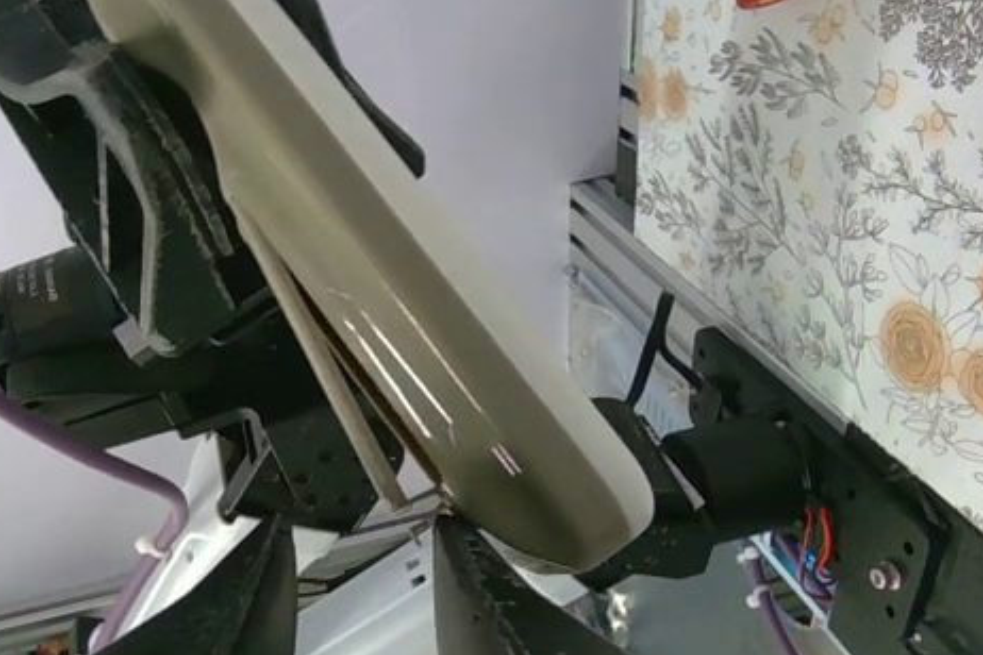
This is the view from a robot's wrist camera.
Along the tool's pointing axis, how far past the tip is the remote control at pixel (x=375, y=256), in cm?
~1.6 cm
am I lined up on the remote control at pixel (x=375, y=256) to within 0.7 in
No
